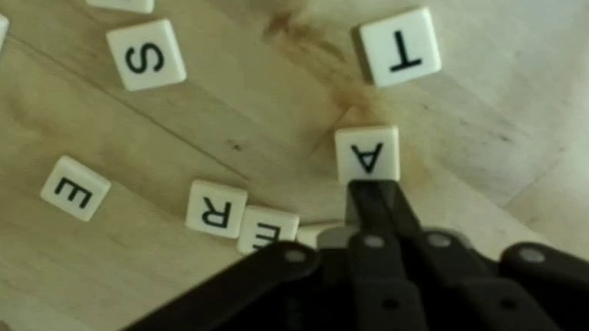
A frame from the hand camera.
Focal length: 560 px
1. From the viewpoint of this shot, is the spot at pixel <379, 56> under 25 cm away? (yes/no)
yes
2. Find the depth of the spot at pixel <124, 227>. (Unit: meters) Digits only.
0.197
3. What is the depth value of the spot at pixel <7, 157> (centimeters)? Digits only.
18.5
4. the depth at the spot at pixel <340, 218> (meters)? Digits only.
0.190
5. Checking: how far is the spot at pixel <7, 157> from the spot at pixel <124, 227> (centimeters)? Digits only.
4.6
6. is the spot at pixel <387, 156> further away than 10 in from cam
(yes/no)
no
